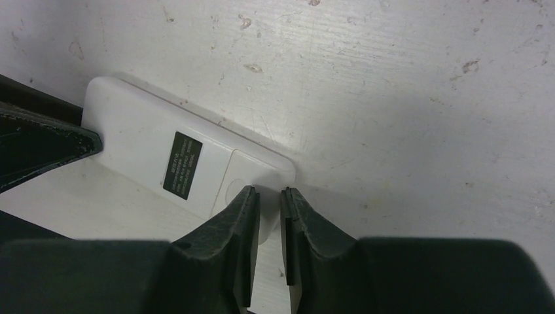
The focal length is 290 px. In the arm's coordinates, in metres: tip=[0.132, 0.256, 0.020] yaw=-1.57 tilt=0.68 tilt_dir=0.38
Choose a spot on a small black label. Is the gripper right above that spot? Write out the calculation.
Small black label: at (186, 148)
Spot straight below the gripper: (270, 190)
Error right in the picture ≈ -0.049 m
Error up in the picture ≈ 0.019 m
Picture right, in the arm's axes = (cos(yaw), sin(yaw)) = (cos(-1.57), sin(-1.57)) = (0.001, -1.000)
Picture up, in the arm's axes = (-sin(yaw), cos(yaw)) = (1.000, 0.001)
Move = error right × picture right + error up × picture up = -0.049 × (0.001, -1.000) + 0.019 × (1.000, 0.001) = (0.019, 0.049) m
New position = tip + move = (0.132, 0.256) + (0.019, 0.049) = (0.151, 0.305) m
Distance to move = √(0.019² + 0.049²) = 0.053 m
Lined up (within 0.02 m)? 0.053 ≥ 0.02, so no
